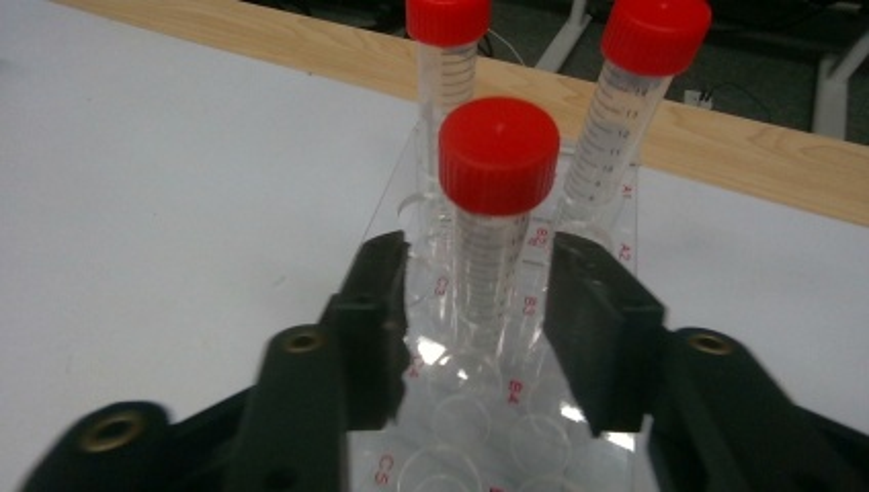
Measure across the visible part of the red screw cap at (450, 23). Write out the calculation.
Actual span ≈ 2.0 cm
Edge pixels: (406, 23), (488, 23)
Span in pixels = 488 - 406 = 82 px
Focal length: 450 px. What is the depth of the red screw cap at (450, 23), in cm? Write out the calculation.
Distance = focal length × actual span / span in pixels = 450 × 2.0 / 82 = 11.0 cm
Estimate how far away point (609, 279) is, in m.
0.081
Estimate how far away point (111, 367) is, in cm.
18.5
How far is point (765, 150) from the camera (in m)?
0.278
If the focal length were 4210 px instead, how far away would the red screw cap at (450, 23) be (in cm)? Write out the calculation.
Distance = focal length × actual span / span in pixels = 4210 × 2.0 / 82 = 102.7 cm
